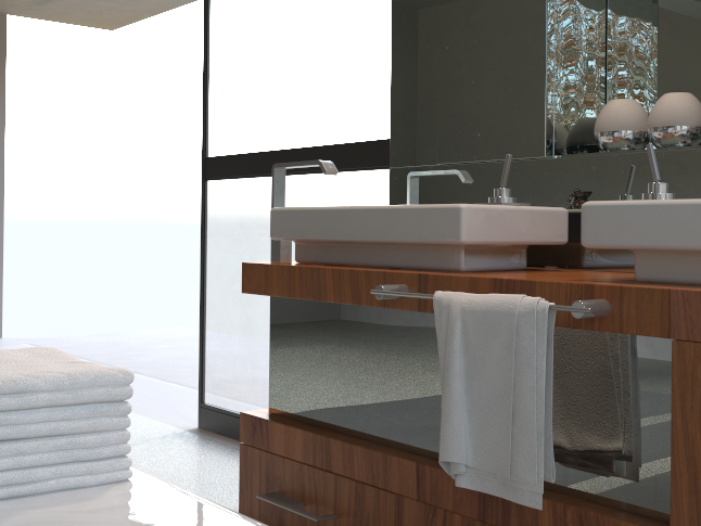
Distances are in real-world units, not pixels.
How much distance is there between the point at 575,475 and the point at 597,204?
503 millimetres

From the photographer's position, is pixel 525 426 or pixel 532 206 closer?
pixel 525 426

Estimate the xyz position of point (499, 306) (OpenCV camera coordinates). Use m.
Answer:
(0.27, 0.08, 1.73)

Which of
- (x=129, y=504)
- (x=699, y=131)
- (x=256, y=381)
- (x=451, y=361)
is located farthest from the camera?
(x=256, y=381)

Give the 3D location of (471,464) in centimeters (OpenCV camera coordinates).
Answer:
(22, 37, 179)

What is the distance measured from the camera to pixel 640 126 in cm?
222

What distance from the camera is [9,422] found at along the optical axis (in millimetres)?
1060

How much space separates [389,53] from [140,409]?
2367 mm

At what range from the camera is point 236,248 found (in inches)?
246

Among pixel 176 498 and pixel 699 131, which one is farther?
pixel 699 131

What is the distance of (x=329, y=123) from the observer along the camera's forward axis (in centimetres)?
564

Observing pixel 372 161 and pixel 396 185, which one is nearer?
pixel 396 185

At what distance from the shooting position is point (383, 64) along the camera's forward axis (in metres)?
5.34

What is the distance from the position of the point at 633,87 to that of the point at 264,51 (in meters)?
4.01

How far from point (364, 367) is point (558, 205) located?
61 cm

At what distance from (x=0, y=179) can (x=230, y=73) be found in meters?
1.93

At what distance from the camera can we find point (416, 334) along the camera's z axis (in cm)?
212

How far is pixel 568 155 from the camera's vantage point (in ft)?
7.59

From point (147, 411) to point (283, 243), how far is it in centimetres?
177

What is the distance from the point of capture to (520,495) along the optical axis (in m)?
1.69

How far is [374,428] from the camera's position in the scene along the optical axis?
2.24 metres

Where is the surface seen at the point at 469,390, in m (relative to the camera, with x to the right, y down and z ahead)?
(0.22, 0.24, 1.79)

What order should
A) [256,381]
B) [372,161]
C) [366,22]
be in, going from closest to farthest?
[372,161] → [366,22] → [256,381]
